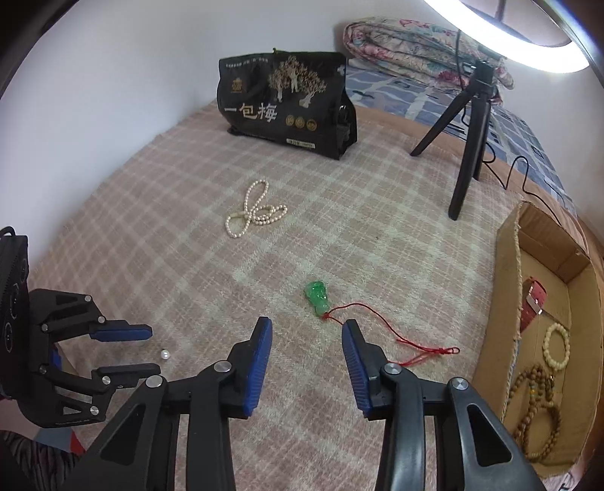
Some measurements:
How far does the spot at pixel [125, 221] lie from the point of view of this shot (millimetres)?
The spot at pixel [125, 221] has a depth from the camera of 261 millimetres.
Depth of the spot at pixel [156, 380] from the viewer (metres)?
The camera is separated from the spot at pixel [156, 380] by 0.065 metres.
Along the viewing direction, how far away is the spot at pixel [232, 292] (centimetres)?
Relative to the camera, the spot at pixel [232, 292] sits at a depth of 19.6 centimetres.
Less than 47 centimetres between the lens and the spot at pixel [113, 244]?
yes
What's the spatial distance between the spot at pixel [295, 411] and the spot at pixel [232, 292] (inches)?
A straight line from the spot at pixel [295, 411] to the spot at pixel [232, 292] would be 4.4 inches long.
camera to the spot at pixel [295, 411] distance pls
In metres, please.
The spot at pixel [295, 411] sits 0.143 metres from the camera.
